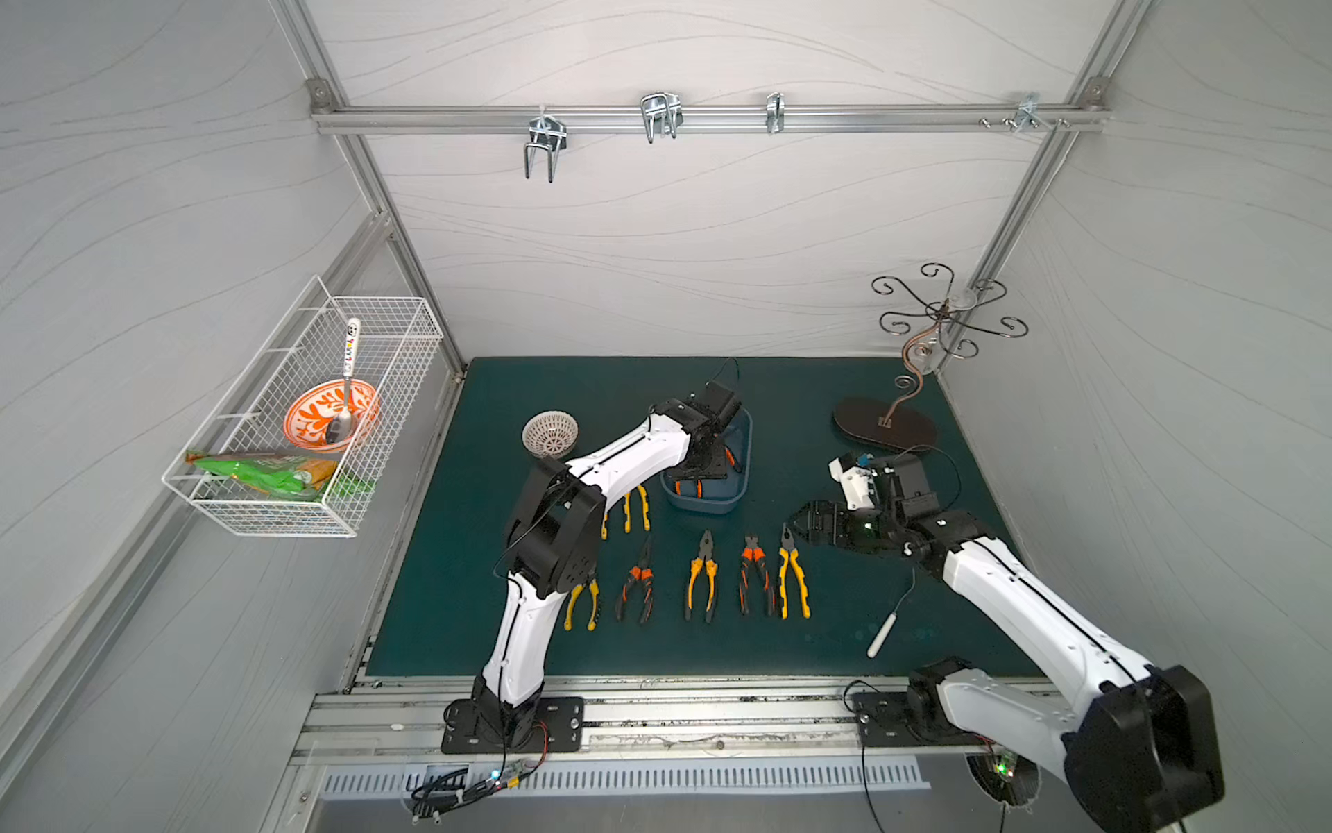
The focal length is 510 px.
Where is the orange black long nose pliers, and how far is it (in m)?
(637, 574), 0.888 m
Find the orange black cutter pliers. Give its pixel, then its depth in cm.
(753, 554), 91.4 cm
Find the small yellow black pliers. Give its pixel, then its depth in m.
(788, 553), 0.914 m
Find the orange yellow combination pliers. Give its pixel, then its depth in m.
(705, 558), 0.908 m
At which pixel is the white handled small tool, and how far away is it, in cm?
(891, 618), 84.1 cm
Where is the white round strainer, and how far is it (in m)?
(551, 434), 1.082 m
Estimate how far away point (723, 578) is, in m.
0.890
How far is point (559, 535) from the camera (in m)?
0.534
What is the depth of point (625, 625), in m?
0.848
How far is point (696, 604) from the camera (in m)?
0.854
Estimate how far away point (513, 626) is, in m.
0.592
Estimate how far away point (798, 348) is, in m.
1.244
